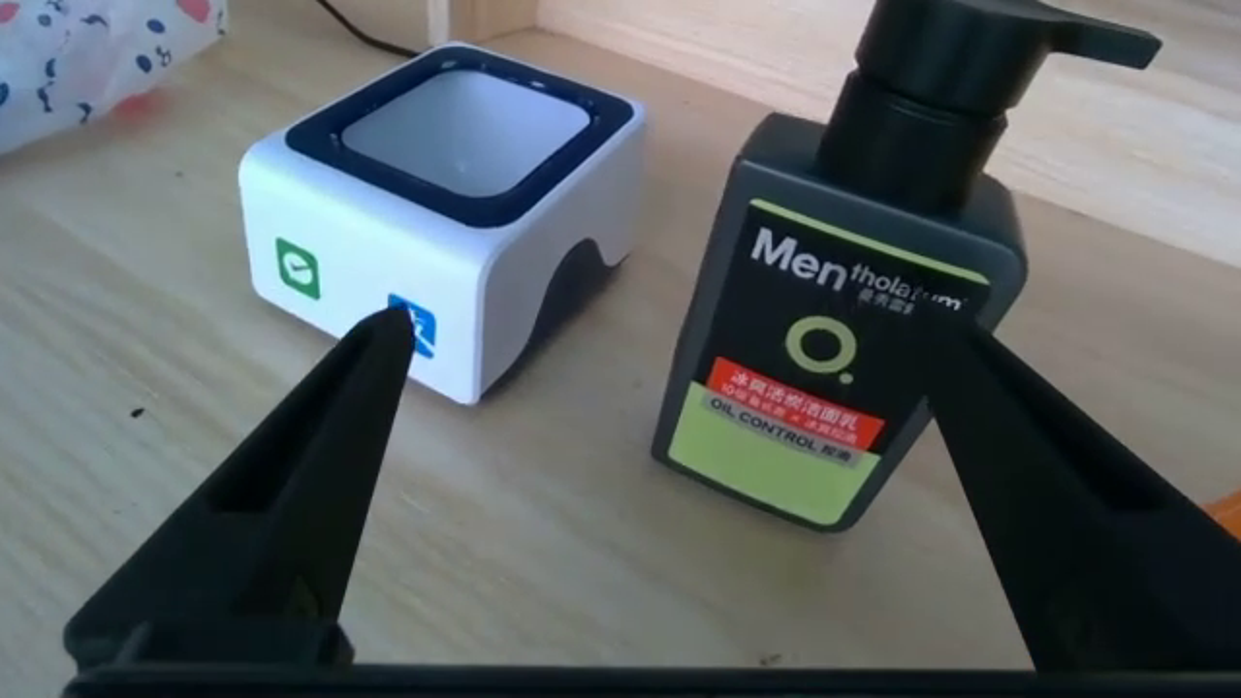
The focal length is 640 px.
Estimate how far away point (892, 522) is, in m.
0.186
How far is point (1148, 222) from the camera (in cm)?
36.8
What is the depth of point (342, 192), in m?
0.173
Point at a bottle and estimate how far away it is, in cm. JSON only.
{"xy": [867, 229], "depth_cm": 12.4}
